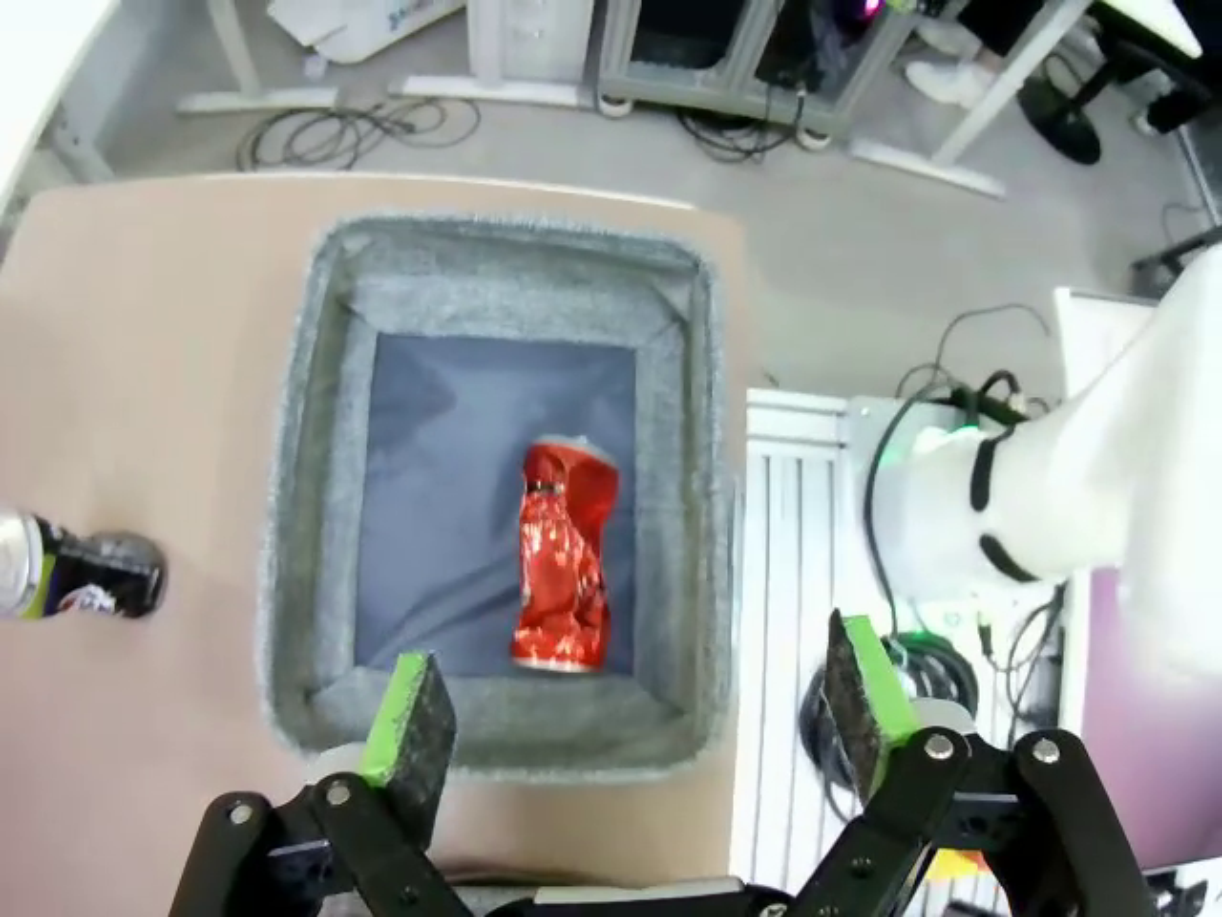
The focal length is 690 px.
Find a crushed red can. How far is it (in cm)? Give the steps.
Position in the image: (569, 476)
Edge pixels: (558, 671), (572, 441)
Size in the image = √((572 - 558)² + (671 - 441)²) = 230 px
Real size ≈ 12.1 cm
Distance = focal length · real size / size in the image = 690 · 12.1 / 230 = 36.3 cm
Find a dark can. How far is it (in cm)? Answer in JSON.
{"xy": [58, 572], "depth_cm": 26.1}
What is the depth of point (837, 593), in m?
0.562
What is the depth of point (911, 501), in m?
0.520
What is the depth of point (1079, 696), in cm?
52.3
